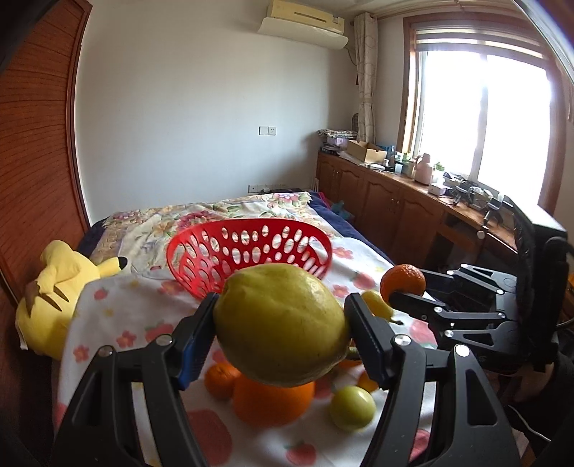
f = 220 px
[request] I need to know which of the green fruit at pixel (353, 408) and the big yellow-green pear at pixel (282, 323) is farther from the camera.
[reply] the green fruit
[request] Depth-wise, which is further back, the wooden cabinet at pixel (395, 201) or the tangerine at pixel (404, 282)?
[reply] the wooden cabinet
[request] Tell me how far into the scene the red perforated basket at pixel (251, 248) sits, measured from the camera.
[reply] 16.7in
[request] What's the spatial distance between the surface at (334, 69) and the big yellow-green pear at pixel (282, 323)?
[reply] 103.6in
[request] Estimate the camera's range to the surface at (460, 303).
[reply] 6.7in
